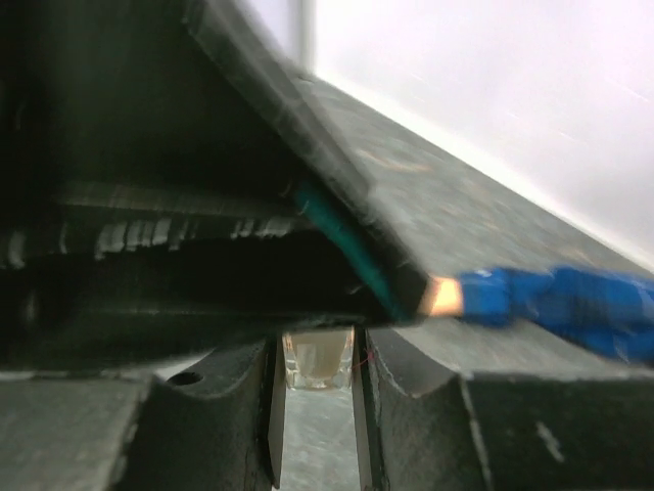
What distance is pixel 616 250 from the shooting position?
596 mm

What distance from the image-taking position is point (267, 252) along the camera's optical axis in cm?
7.4

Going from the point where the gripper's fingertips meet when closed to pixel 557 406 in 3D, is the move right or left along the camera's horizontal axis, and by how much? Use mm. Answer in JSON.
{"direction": "right", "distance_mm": 21}

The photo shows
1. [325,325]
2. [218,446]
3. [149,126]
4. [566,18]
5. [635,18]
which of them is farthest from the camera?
[566,18]

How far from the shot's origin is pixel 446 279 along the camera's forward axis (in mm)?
500

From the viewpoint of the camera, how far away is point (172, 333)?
0.243 feet

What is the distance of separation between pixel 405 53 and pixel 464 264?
0.403 metres

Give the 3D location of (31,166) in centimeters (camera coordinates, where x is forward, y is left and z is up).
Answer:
(5.9, 4.4, 1.2)

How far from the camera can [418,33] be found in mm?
675

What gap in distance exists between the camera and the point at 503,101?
0.631 metres

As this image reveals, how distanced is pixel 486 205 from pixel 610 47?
0.834 feet

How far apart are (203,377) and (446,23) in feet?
2.327

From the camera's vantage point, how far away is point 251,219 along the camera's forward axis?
0.230 ft

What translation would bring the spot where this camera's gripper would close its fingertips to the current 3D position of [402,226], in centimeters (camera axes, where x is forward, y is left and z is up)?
(45.8, -11.9, 5.1)

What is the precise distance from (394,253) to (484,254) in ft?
1.788

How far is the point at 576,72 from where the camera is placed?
0.539m

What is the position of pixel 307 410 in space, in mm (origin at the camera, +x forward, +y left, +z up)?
(79, 4, -33)

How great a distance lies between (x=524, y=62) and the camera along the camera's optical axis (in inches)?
22.85

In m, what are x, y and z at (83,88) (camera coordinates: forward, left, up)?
(0.055, 0.034, 0.022)

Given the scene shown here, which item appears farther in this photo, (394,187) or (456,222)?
(394,187)

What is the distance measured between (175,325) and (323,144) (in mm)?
43

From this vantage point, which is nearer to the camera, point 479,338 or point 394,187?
point 479,338

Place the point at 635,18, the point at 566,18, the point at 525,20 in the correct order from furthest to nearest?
the point at 525,20 → the point at 566,18 → the point at 635,18

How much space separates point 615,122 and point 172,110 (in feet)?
2.136

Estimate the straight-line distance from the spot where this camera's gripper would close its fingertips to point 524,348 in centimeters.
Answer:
43.5

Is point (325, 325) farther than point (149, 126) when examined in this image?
Yes

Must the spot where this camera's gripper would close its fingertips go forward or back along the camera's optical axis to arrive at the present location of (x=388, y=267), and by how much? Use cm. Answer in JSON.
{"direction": "back", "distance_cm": 6.6}
